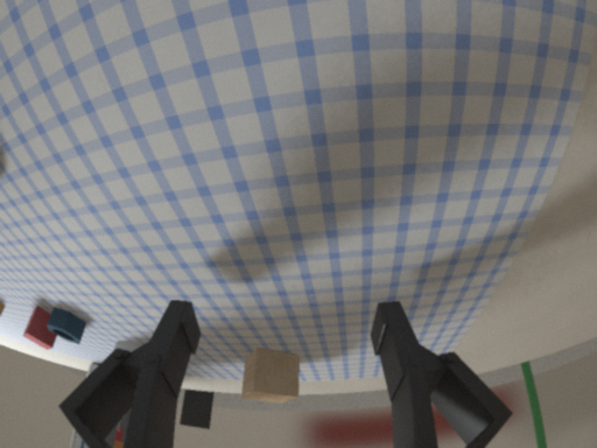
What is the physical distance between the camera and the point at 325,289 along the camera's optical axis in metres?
0.146

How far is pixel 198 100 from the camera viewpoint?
0.078 metres

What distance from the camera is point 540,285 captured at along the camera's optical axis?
0.488 ft

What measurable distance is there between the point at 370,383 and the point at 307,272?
0.729 feet

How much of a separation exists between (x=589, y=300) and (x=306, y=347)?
0.246 meters

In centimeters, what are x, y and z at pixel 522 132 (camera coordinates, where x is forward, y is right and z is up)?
(7.9, 7.3, 3.0)

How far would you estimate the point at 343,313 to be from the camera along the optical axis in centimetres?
16.4

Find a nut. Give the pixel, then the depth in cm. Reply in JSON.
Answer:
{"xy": [67, 324], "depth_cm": 18.8}

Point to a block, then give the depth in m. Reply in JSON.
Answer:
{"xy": [271, 376], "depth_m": 0.195}

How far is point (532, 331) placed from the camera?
20.8cm

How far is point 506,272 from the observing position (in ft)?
0.450

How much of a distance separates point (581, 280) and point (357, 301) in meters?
0.167

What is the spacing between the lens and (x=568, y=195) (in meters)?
0.097

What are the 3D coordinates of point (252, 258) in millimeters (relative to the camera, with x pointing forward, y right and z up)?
(129, -20, -15)

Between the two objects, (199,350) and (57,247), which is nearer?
(57,247)

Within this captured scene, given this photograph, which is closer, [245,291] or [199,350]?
[245,291]

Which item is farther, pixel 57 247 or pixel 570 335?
pixel 570 335

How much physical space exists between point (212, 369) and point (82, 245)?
185 mm

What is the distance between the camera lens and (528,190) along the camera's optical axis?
0.315ft
